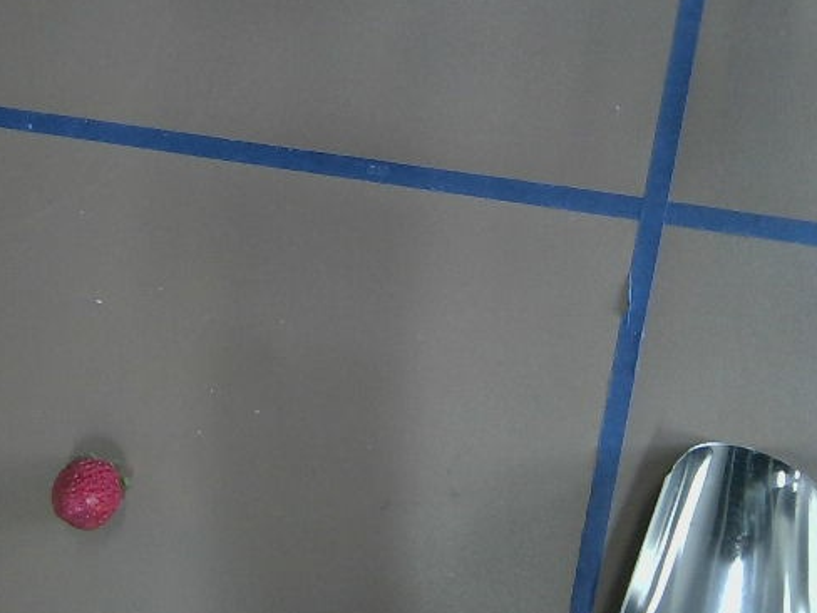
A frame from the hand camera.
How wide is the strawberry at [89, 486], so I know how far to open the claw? 0.031 metres.
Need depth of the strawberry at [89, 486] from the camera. 0.347 metres.
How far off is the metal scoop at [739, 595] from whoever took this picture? 0.317 metres.
